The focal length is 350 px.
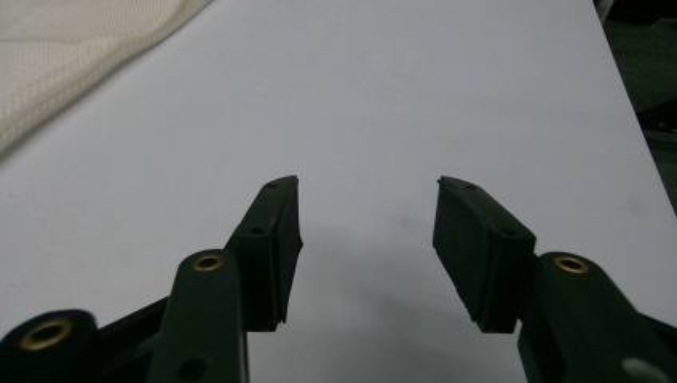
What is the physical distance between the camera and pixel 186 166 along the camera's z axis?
7.13 inches

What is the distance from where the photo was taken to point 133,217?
16.0 cm

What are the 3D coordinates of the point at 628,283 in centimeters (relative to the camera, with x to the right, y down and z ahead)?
(10.4, 3.3, 12.3)

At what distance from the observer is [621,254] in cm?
13.0

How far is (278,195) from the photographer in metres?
0.089

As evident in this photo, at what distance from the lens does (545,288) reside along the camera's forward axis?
6.4cm

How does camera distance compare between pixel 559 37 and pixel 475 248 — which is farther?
pixel 559 37

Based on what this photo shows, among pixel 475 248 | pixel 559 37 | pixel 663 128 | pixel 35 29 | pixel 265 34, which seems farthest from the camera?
pixel 663 128

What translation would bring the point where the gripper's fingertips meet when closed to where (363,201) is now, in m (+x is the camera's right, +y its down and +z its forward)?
(0.003, -0.002, 0.045)

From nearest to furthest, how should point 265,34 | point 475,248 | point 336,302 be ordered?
point 475,248 → point 336,302 → point 265,34

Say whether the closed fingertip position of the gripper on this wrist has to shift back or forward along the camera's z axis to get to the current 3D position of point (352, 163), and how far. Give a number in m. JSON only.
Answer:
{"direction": "forward", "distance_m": 0.061}

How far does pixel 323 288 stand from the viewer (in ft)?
0.430

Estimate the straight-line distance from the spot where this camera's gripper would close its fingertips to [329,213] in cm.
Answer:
4.3

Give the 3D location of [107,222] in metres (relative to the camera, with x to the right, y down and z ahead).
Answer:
(-0.107, 0.015, 0.160)

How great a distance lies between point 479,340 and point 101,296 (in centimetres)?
14.2

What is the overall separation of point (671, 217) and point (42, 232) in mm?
270

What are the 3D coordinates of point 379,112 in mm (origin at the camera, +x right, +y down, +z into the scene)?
(24, -45, 198)

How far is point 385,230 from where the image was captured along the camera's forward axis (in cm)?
14.6

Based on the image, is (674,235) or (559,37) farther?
(559,37)

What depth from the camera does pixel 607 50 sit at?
8.82 inches

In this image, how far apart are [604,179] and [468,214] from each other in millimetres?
114

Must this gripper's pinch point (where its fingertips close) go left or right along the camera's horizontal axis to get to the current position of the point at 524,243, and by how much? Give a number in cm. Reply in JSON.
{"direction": "right", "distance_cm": 2.9}

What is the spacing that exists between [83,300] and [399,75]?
20.2 cm

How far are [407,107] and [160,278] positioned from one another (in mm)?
152

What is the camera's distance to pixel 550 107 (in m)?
0.190

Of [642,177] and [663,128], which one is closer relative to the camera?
[642,177]

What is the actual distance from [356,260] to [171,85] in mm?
183
